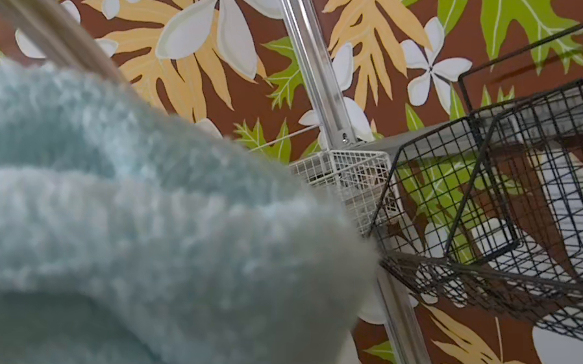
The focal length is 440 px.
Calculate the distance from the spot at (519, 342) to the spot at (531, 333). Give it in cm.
2.7 cm
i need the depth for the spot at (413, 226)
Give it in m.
0.705 m
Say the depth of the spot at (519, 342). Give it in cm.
59.9 cm
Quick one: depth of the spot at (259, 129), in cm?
74.2 cm
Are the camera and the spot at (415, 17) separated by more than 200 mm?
yes
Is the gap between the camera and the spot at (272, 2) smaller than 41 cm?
no
